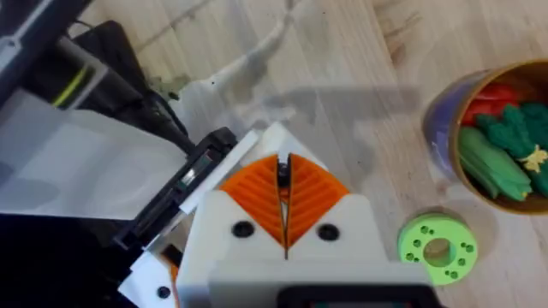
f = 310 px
Is it the case that pixel 510,122 is closer to the camera than pixel 356,79? Yes or no? -> Yes
Let me know the depth of pixel 166,78. Measure in centimeters. A rough figure will do. -> Maybe 39 centimeters.
From where this photo was taken, how far away is pixel 468,239 in centimeters? A rough figure will do. -> Pixel 468,239 sits about 37 centimeters away.
